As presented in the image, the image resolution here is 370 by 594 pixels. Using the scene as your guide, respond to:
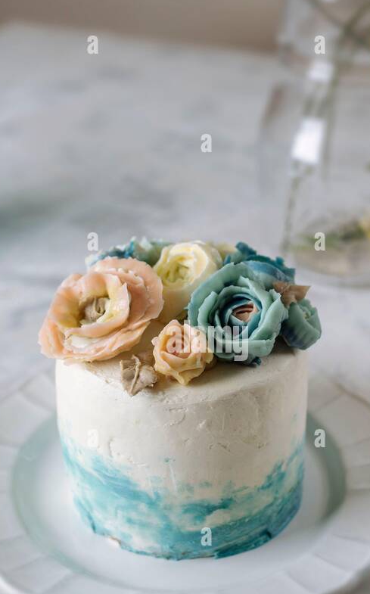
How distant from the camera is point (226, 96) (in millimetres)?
1554

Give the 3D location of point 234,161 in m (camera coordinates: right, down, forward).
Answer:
(0.07, -0.19, 1.37)

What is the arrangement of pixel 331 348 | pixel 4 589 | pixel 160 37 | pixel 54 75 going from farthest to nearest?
pixel 160 37, pixel 54 75, pixel 331 348, pixel 4 589

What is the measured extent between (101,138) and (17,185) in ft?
0.58

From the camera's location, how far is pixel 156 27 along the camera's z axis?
2168 millimetres

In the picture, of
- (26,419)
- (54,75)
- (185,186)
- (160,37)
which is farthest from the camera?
(160,37)

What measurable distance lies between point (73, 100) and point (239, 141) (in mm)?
306

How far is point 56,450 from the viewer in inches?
31.9

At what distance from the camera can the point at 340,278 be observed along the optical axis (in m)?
1.08

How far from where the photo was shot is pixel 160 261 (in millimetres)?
718

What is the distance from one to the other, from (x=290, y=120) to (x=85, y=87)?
0.61m

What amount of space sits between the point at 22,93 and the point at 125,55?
0.75 feet

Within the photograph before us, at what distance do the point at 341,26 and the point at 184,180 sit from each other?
0.37 meters

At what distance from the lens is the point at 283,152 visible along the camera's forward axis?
1.10 metres

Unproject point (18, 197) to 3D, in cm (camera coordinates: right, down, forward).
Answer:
(-22, -13, 131)

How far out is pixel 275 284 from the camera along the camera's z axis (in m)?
0.69

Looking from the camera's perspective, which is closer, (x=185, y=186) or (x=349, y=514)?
(x=349, y=514)

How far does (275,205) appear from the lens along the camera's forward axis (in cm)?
113

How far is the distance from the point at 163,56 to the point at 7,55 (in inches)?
10.8

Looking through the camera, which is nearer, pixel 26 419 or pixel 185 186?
pixel 26 419

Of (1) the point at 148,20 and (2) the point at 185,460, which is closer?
(2) the point at 185,460

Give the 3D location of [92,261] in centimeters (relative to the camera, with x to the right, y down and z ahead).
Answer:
(-7, -3, 74)

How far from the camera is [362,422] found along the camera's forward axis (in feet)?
2.62
